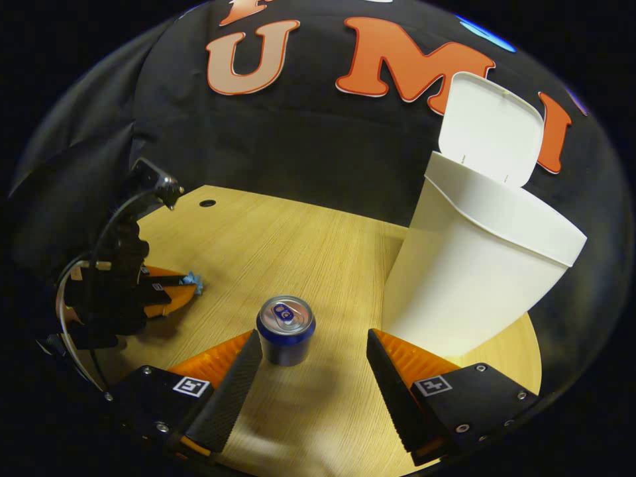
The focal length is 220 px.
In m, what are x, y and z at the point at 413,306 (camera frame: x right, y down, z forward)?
(0.114, 0.090, 0.221)

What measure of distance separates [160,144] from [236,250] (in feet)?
1.462

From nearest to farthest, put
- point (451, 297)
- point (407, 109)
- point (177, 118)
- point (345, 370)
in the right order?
point (451, 297)
point (345, 370)
point (407, 109)
point (177, 118)

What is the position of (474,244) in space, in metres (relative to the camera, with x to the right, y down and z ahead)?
(0.132, 0.004, 0.143)

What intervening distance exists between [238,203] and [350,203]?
1.134ft

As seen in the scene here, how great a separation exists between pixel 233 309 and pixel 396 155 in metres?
0.511

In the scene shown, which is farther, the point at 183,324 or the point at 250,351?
the point at 183,324

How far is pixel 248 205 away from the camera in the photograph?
24.50 inches

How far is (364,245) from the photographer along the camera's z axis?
508mm

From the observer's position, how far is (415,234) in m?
0.281

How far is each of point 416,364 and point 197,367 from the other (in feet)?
0.392

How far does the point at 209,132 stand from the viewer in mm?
520

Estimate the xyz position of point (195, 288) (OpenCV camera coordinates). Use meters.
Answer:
(-0.206, 0.094, 0.304)

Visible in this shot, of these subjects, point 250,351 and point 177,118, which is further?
point 177,118

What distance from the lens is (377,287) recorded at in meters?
0.391

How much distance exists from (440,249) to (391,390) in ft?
0.490

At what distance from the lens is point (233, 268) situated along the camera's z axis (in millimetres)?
400

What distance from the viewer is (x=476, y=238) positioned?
139 mm

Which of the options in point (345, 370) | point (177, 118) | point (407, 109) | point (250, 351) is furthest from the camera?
point (177, 118)

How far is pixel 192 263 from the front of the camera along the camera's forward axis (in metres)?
0.392

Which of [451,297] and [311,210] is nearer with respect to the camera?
[451,297]

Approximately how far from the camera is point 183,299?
10.35 inches

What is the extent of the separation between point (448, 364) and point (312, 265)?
0.360m
